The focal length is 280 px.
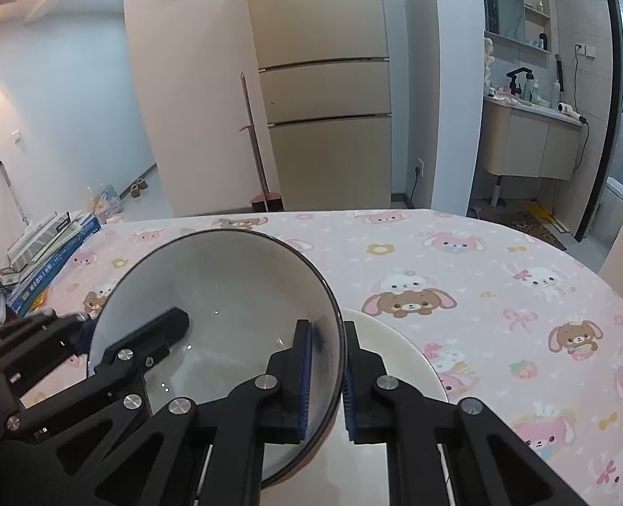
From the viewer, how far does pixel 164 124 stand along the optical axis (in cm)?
147.9

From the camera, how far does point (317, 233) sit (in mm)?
383

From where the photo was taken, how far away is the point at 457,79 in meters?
0.945

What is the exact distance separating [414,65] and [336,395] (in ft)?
5.417

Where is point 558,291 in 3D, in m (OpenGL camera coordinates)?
(0.303, -0.047, -0.239)

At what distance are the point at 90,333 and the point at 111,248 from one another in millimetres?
422

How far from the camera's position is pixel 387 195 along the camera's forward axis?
1.263 metres

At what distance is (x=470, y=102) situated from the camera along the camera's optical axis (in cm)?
100.5

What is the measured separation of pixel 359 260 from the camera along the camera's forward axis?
0.329 metres

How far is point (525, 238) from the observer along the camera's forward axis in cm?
32.4

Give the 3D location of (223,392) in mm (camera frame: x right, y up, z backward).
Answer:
(-47, -74, -130)

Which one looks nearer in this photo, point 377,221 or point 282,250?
point 282,250

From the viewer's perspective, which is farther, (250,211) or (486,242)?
(250,211)

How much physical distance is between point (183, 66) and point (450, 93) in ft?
4.793

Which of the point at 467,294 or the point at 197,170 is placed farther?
the point at 197,170

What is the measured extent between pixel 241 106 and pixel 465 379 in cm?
165.0

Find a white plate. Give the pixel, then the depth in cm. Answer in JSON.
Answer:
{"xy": [393, 353], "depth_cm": 17.8}

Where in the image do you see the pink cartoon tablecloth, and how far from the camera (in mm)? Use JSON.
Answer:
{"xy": [503, 280], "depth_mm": 271}

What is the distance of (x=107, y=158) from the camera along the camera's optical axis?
2.372 meters
